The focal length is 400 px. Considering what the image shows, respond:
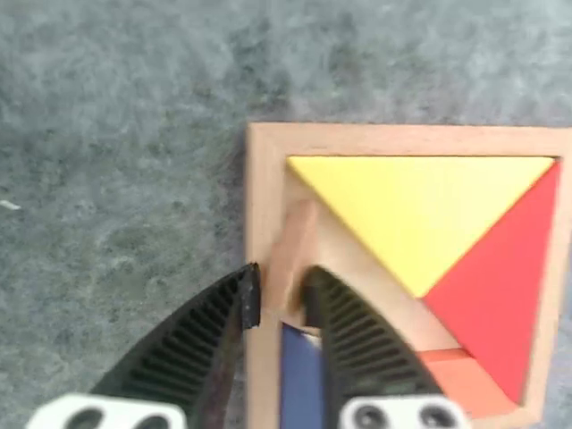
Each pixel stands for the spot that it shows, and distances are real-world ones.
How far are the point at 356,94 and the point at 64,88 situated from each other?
8.5 cm

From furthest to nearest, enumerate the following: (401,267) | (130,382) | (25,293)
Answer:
(401,267) → (25,293) → (130,382)

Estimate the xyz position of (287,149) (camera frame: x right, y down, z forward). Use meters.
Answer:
(-0.002, -0.019, 0.120)

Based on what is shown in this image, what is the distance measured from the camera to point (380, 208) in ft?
0.430

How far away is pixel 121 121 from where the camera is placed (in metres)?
0.114

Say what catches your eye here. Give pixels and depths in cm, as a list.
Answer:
- yellow triangle (420,206): 13.5 cm

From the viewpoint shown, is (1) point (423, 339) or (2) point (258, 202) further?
(1) point (423, 339)

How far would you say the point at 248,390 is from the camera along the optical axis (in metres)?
0.136

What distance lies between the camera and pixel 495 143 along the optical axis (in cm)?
13.7

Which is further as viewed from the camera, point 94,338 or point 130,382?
point 94,338

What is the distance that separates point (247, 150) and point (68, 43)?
2.17 inches

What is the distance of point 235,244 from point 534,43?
0.415 feet

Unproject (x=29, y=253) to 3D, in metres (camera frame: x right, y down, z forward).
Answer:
(-0.076, 0.011, 0.115)

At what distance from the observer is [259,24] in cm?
11.9

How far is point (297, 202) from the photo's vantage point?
0.129 metres

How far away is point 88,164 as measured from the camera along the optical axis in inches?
4.51

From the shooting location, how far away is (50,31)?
0.106m

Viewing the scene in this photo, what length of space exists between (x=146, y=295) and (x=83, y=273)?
0.063 feet
